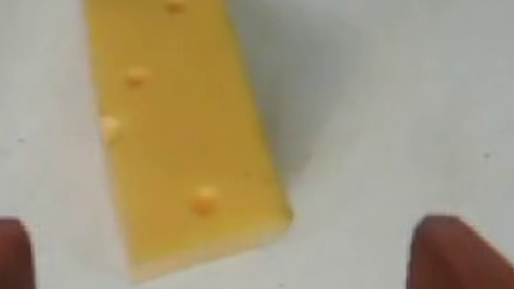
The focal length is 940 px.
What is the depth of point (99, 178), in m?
0.22
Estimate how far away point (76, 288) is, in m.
0.22
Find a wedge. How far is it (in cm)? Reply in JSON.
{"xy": [181, 118], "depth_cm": 19.2}
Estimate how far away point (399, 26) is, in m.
0.23
